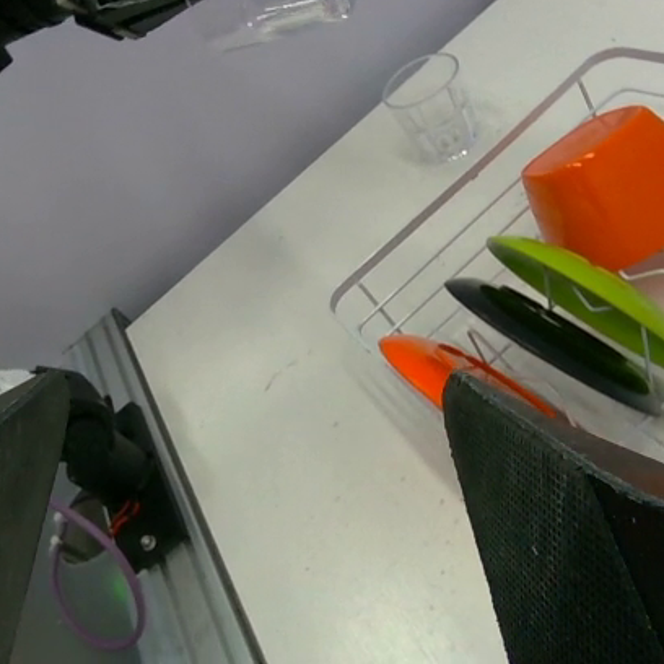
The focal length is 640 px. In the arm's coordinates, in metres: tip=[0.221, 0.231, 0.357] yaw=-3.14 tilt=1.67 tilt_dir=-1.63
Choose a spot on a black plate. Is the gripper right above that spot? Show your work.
Black plate: pixel (549, 336)
Spot straight below the gripper: below the image
Offset right in the image ≈ 0.056 m
Offset up in the image ≈ 0.148 m
Image right, in the arm's axes = (cos(yaw), sin(yaw)) = (cos(-3.14), sin(-3.14)) = (-1.000, -0.002)
Image up, in the arm's axes = (-sin(yaw), cos(yaw)) = (0.002, -1.000)
Move = offset right * image right + offset up * image up = 0.056 * (-1.000, -0.002) + 0.148 * (0.002, -1.000) = (-0.056, -0.148) m
Target = tip + move = (0.221, 0.231) + (-0.056, -0.148) = (0.165, 0.083) m
Distance to move = sqrt((-0.056)^2 + (-0.148)^2) = 0.158 m
Lined up (within 0.02 m)? 0.158 >= 0.02, so no
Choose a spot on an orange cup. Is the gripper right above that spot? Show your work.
Orange cup: pixel (622, 186)
Spot straight below the gripper: below the image
Offset right in the image ≈ 0.131 m
Offset up in the image ≈ 0.240 m
Image right, in the arm's axes = (cos(yaw), sin(yaw)) = (cos(-3.14), sin(-3.14)) = (-1.000, -0.002)
Image up, in the arm's axes = (-sin(yaw), cos(yaw)) = (0.002, -1.000)
Move = offset right * image right + offset up * image up = 0.131 * (-1.000, -0.002) + 0.240 * (0.002, -1.000) = (-0.131, -0.240) m
Target = tip + move = (0.221, 0.231) + (-0.131, -0.240) = (0.090, -0.009) m
Distance to move = sqrt((-0.131)^2 + (-0.240)^2) = 0.273 m
Lined up (within 0.02 m)? 0.273 >= 0.02, so no
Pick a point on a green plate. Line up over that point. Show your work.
Green plate: pixel (549, 267)
Spot straight below the gripper: below the image
Offset right in the image ≈ 0.071 m
Offset up in the image ≈ 0.176 m
Image right, in the arm's axes = (cos(yaw), sin(yaw)) = (cos(-3.14), sin(-3.14)) = (-1.000, -0.002)
Image up, in the arm's axes = (-sin(yaw), cos(yaw)) = (0.002, -1.000)
Move = offset right * image right + offset up * image up = 0.071 * (-1.000, -0.002) + 0.176 * (0.002, -1.000) = (-0.071, -0.176) m
Target = tip + move = (0.221, 0.231) + (-0.071, -0.176) = (0.150, 0.055) m
Distance to move = sqrt((-0.071)^2 + (-0.176)^2) = 0.190 m
Lined up to begin with (within 0.02 m)? 0.190 >= 0.02, so no
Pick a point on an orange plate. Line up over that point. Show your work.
Orange plate: pixel (427, 363)
Spot straight below the gripper: below the image
Offset right in the image ≈ -0.013 m
Offset up in the image ≈ 0.149 m
Image right, in the arm's axes = (cos(yaw), sin(yaw)) = (cos(-3.14), sin(-3.14)) = (-1.000, -0.002)
Image up, in the arm's axes = (-sin(yaw), cos(yaw)) = (0.002, -1.000)
Move = offset right * image right + offset up * image up = -0.013 * (-1.000, -0.002) + 0.149 * (0.002, -1.000) = (0.013, -0.149) m
Target = tip + move = (0.221, 0.231) + (0.013, -0.149) = (0.234, 0.082) m
Distance to move = sqrt(0.013^2 + (-0.149)^2) = 0.150 m
Lined up to begin with (within 0.02 m)? 0.150 >= 0.02, so no
